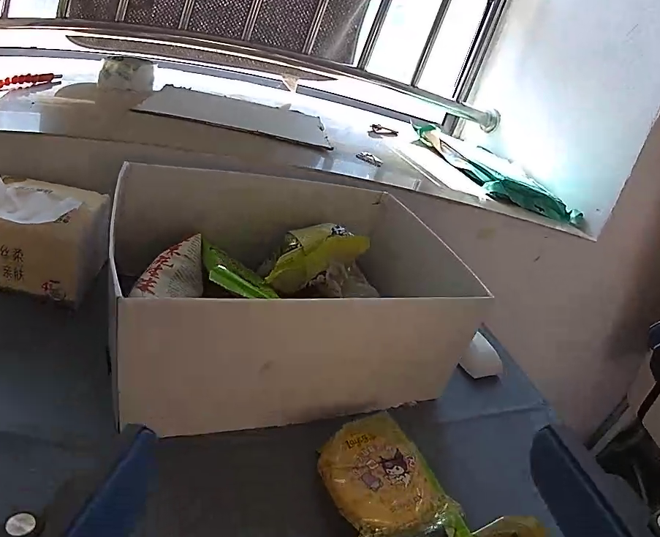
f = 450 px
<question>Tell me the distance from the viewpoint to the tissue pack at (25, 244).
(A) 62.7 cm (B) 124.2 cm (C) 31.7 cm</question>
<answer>(C) 31.7 cm</answer>
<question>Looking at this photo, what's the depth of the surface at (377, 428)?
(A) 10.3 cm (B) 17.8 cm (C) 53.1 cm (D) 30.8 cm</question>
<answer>(D) 30.8 cm</answer>
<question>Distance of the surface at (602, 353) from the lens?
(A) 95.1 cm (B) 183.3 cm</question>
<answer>(A) 95.1 cm</answer>
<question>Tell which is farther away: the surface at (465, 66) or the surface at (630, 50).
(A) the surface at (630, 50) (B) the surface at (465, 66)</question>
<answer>(B) the surface at (465, 66)</answer>
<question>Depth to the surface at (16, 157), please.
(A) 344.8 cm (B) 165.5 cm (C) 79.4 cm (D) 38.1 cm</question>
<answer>(D) 38.1 cm</answer>
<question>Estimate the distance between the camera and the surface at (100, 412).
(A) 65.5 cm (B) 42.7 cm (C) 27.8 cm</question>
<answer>(C) 27.8 cm</answer>
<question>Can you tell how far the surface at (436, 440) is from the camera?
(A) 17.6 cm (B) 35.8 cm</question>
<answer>(B) 35.8 cm</answer>
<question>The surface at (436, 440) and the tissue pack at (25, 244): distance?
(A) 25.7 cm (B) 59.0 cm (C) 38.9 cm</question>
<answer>(C) 38.9 cm</answer>
